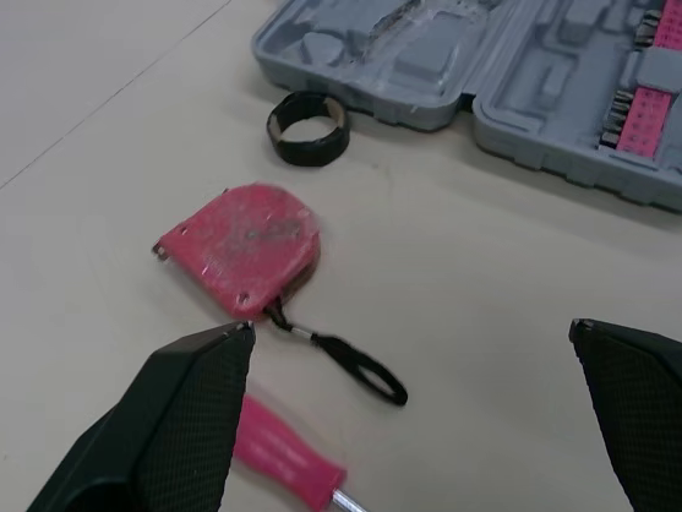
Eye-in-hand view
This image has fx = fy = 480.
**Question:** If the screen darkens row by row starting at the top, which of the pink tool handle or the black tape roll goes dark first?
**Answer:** The black tape roll

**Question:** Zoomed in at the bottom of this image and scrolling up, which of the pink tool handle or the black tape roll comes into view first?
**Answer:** The pink tool handle

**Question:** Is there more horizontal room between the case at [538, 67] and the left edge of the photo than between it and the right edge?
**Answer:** Yes

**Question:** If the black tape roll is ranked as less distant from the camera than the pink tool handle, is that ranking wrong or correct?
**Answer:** Wrong

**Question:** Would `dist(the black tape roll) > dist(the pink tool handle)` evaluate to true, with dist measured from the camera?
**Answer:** Yes

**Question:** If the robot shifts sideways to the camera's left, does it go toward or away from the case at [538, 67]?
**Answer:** Away from

